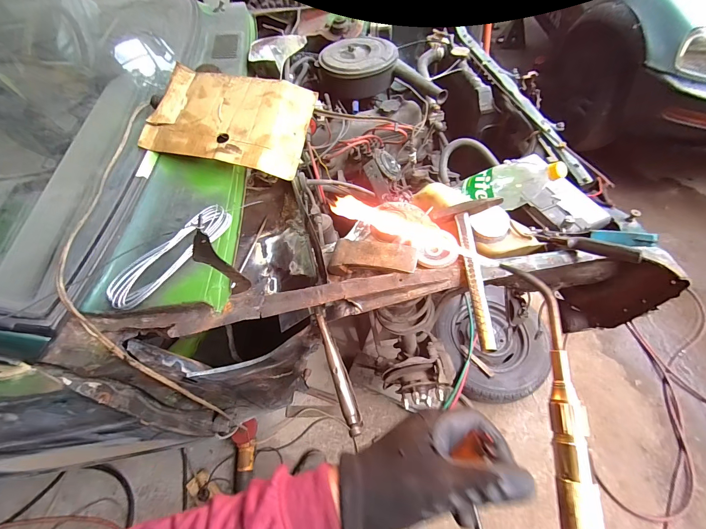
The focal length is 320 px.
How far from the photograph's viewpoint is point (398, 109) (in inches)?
38.10

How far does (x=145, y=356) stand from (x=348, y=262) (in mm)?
350

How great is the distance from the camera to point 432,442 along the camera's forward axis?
264mm

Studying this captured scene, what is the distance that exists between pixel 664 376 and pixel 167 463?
2.18 metres

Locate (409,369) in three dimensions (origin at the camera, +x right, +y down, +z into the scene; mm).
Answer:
(170, 318, 956)

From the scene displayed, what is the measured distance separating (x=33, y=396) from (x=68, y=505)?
1175 mm

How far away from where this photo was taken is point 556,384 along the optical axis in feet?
0.89

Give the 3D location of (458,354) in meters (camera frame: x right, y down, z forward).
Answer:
(0.447, 0.381, 1.338)

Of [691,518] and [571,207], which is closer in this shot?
[571,207]

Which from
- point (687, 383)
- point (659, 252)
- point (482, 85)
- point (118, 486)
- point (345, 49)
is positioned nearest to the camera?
point (659, 252)

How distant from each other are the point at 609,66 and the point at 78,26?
2543 millimetres

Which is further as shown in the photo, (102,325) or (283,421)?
(283,421)

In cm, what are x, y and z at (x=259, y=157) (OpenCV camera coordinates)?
(-17.3, -19.8, 58.1)

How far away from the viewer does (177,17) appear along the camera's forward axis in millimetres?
899

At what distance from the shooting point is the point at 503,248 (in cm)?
57.4

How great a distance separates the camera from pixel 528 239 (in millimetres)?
573

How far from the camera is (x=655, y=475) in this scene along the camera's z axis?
4.133 feet

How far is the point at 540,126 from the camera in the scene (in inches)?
32.17

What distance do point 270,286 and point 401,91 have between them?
3.481 ft

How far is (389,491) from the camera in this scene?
0.786ft

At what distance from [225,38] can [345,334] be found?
125.4cm

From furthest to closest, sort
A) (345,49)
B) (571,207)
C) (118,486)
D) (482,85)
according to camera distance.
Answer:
(118,486) > (345,49) > (482,85) > (571,207)
